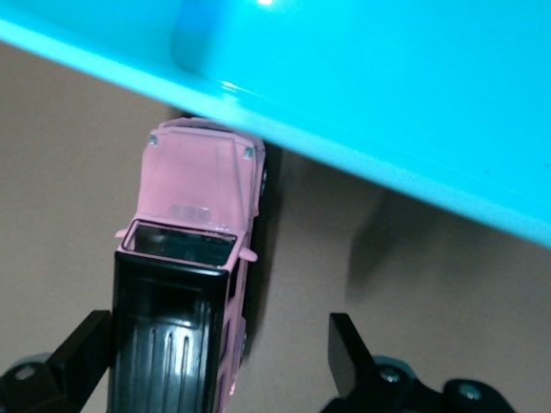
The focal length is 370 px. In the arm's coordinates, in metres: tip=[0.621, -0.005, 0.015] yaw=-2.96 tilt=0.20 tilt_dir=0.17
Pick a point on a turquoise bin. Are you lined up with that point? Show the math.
Turquoise bin: pixel (400, 70)
Spot straight below the gripper: (224, 320)
Gap right in the picture ≈ 0.073 m
Gap up in the picture ≈ 0.108 m
Picture right, in the arm's axes = (cos(yaw), sin(yaw)) = (cos(-2.96), sin(-2.96)) = (-0.984, -0.181)
Picture up, in the arm's axes = (-sin(yaw), cos(yaw)) = (0.181, -0.984)
Move = gap right × picture right + gap up × picture up = 0.073 × (-0.984, -0.181) + 0.108 × (0.181, -0.984) = (-0.052, -0.119) m
New position = tip + move = (0.621, -0.005) + (-0.052, -0.119) = (0.569, -0.124) m
Length of the move = √((-0.052)² + (-0.119)²) = 0.130 m
Lined up (within 0.02 m)? 0.130 ≥ 0.02, so no
